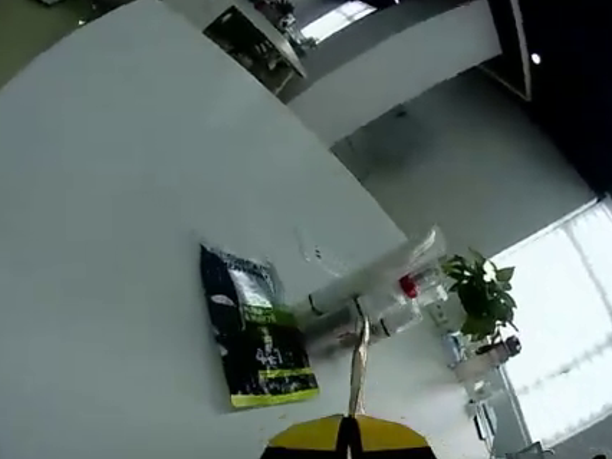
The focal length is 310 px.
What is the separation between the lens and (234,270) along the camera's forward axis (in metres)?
0.289

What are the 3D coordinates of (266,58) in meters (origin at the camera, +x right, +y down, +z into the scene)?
(-0.464, -1.825, 2.834)

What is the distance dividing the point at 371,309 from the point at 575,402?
8.383 feet

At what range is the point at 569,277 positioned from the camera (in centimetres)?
179.2

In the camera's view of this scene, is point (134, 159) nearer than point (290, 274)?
Yes

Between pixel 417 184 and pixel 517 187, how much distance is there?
1.016m

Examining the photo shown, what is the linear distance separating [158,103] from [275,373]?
1.141 feet

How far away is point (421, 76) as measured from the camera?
240.5cm

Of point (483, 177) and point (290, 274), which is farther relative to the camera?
point (483, 177)

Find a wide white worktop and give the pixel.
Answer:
(59, 201)

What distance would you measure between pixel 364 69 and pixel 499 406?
116.52 inches

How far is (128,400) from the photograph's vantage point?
0.457ft

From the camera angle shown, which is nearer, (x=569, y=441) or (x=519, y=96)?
(x=569, y=441)

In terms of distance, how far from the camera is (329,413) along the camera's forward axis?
0.277 meters

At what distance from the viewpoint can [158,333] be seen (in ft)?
0.618

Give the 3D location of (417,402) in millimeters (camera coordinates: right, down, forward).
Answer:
(207, 325, 479)

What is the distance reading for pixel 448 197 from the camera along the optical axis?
104.82 inches

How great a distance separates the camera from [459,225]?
250.9 cm

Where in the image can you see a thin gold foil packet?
[358, 362]
